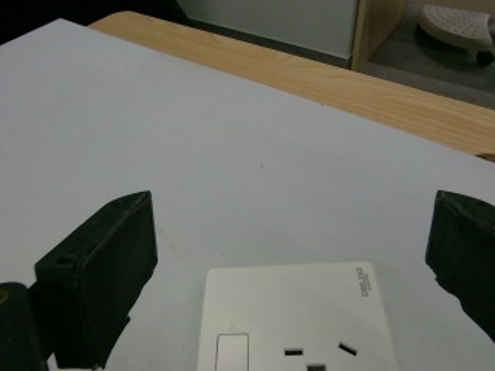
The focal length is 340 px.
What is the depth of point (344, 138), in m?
0.266
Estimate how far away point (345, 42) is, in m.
1.353
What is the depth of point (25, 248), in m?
0.216
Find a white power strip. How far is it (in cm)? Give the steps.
Location: (296, 316)
Edge pixels: (203, 316), (384, 316)
Size in the image = 384 - 203 = 181 px
Actual size ≈ 8.2 cm
Distance from the camera = focal length × actual size / size in the image = 340 × 8.2 / 181 = 15.4 cm
